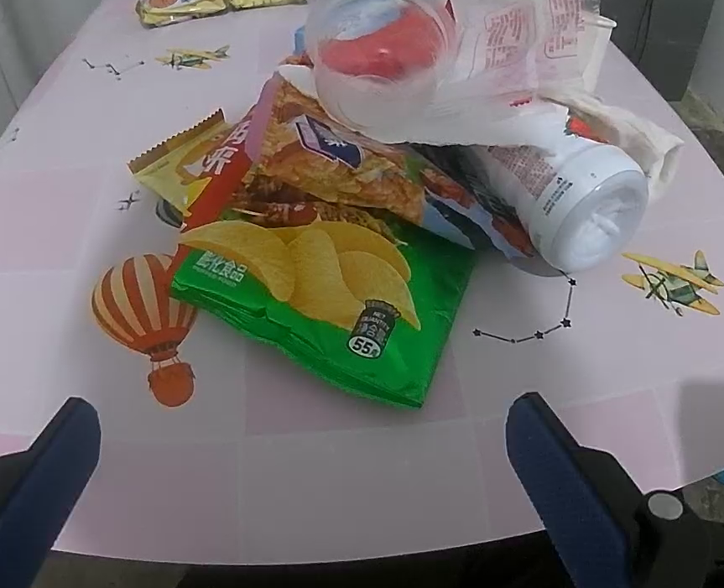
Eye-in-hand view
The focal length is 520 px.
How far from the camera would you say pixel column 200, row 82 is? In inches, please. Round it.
15 in
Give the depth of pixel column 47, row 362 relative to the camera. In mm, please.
218 mm
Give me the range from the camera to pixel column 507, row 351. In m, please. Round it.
0.23 m
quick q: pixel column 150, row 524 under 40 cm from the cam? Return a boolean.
true
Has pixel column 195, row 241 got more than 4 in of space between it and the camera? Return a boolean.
true
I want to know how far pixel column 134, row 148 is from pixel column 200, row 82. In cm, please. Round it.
9 cm
